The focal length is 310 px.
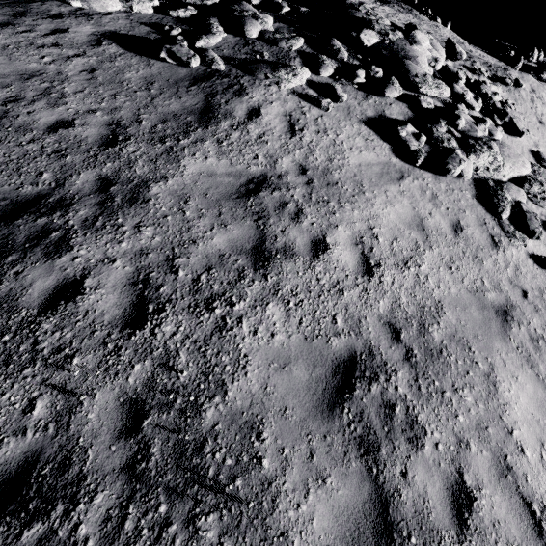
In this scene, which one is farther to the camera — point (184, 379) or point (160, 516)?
point (184, 379)

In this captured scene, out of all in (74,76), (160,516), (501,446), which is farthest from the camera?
(74,76)

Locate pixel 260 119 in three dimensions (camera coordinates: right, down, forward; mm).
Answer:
(-302, -3875, 7692)

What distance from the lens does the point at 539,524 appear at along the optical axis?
3994 millimetres

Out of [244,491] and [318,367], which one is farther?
[318,367]

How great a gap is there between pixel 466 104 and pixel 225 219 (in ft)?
35.7

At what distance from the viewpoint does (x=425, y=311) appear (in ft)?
19.3

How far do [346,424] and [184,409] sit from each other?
6.92 ft

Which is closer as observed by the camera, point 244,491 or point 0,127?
point 244,491

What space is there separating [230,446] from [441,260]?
578 centimetres

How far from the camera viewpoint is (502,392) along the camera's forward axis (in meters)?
5.14

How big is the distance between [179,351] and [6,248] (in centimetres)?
306

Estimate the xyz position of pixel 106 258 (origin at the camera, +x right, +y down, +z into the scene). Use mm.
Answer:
(-2564, -233, 4755)

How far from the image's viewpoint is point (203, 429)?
146 inches

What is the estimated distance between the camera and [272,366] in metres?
4.38

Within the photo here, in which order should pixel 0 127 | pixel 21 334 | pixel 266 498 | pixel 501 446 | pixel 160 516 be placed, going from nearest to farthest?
pixel 160 516 → pixel 266 498 → pixel 21 334 → pixel 501 446 → pixel 0 127

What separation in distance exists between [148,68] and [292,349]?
8.25 m

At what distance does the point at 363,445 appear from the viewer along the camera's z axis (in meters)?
4.02

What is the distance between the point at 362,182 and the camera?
748 centimetres

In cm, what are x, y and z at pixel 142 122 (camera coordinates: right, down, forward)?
(-292, -335, 683)

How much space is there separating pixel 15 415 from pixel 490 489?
584cm

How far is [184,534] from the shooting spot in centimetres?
312

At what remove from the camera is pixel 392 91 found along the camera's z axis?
31.5 feet
